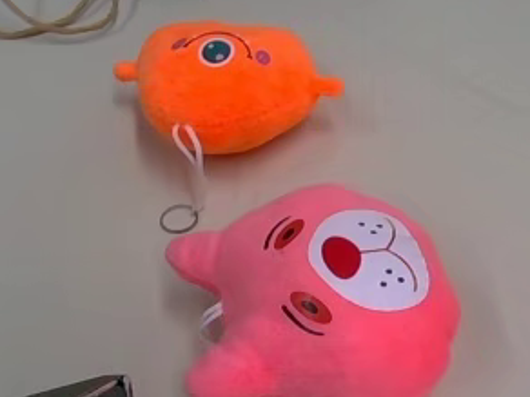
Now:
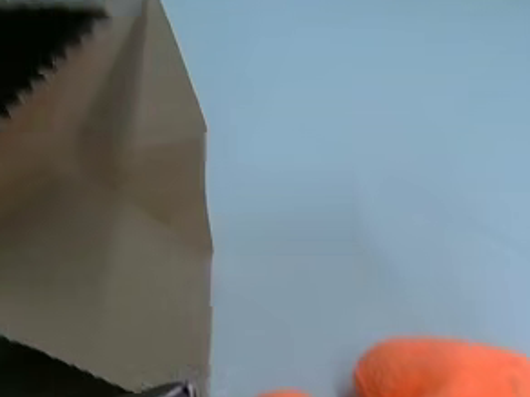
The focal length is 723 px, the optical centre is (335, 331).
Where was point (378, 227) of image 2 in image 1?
hidden
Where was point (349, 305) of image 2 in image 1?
hidden
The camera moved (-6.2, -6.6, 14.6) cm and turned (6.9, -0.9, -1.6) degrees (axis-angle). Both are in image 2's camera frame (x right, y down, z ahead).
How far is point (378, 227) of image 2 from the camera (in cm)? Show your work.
Match in image 1: hidden, so can't triangulate
Depth by eye ~ 28.1 cm
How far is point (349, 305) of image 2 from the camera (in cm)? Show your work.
Match in image 1: hidden, so can't triangulate
Depth by eye ~ 24.5 cm
